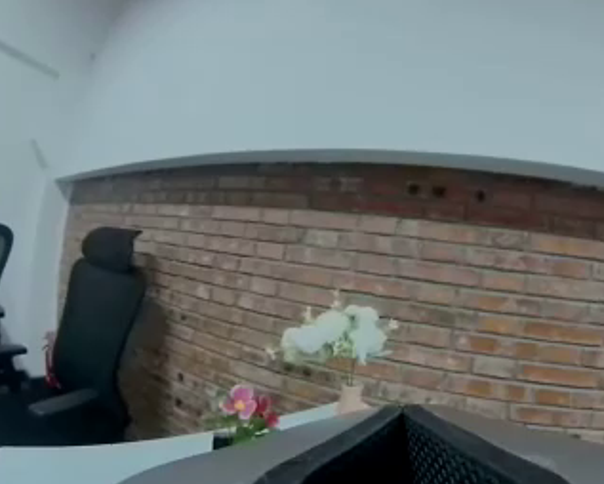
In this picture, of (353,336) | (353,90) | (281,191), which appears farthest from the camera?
(281,191)

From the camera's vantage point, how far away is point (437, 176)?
29.75 inches

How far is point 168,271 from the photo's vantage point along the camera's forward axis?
1248mm

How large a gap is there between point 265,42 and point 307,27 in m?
0.169

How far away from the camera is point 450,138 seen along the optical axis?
0.619m

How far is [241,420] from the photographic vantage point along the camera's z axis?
16.08 inches

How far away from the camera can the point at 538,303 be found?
0.563 m

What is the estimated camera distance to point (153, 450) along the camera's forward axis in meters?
0.461

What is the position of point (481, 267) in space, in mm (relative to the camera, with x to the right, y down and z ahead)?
(464, 65, 656)

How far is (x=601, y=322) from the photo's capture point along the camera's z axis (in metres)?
0.462

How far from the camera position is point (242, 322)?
101.0 cm

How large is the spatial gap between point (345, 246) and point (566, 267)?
634 mm

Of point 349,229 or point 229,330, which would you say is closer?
point 349,229

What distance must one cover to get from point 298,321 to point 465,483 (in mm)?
867

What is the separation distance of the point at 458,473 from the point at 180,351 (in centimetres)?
127.5

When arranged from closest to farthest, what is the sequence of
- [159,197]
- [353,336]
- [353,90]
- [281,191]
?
[353,336]
[353,90]
[281,191]
[159,197]

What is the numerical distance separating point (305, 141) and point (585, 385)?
3.394 ft

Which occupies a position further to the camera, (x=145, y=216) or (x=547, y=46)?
(x=145, y=216)

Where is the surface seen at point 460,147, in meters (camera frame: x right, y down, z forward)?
(0.362, -0.236, 0.604)

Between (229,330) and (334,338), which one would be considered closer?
(334,338)

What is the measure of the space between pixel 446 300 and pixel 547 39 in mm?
807

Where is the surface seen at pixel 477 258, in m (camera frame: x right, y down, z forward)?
(0.456, 0.039, 0.666)

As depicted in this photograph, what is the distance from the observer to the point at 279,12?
1011mm
